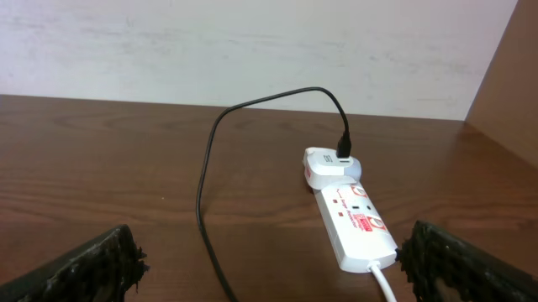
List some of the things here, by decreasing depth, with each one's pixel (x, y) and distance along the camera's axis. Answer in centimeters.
black USB cable: [344, 147], 35.4 cm
white power strip: [361, 242], 27.9 cm

